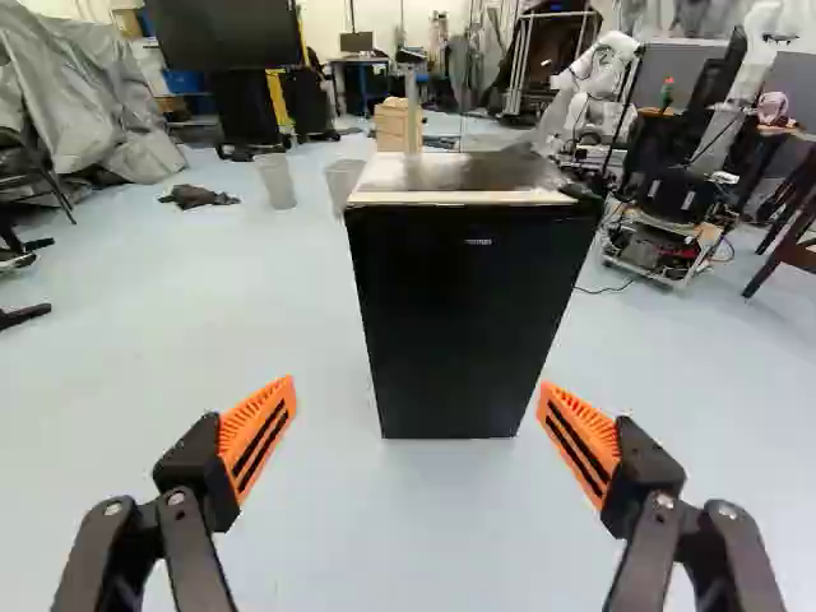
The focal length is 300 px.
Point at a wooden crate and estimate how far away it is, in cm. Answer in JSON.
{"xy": [392, 125], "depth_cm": 332.3}
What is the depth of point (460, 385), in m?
0.854
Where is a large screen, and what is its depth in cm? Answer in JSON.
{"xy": [227, 32], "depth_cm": 298.6}
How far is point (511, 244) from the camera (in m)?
0.576
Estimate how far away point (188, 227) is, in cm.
235.7
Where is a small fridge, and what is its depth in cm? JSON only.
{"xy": [472, 306], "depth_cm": 67.1}
